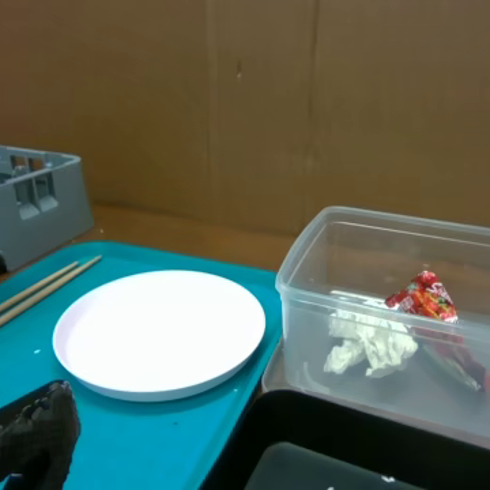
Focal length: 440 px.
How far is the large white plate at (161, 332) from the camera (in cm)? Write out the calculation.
Actual size ~ 18.0 cm
Opposite edges: (53, 336), (263, 336)
Apparent size = 263 - 53 = 210 px
Depth = focal length * actual size / apparent size = 440 * 18.0 / 210 = 37.7 cm
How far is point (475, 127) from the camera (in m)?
0.53
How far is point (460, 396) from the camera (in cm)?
30.5
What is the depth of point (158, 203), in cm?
71.5
